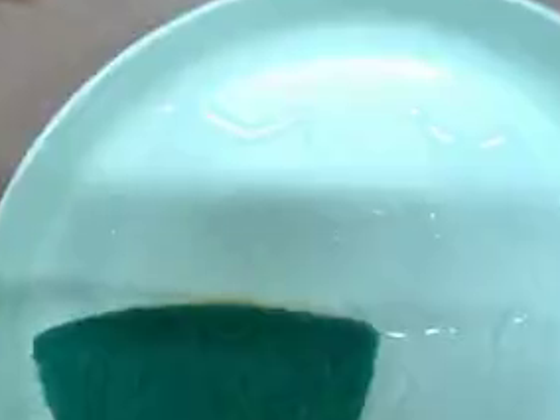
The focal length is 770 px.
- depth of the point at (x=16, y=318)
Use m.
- 0.181 m
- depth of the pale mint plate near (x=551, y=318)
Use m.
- 0.189 m
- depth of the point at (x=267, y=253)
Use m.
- 0.188 m
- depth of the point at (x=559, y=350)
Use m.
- 0.189 m
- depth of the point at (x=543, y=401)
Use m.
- 0.191 m
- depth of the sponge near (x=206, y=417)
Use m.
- 0.125 m
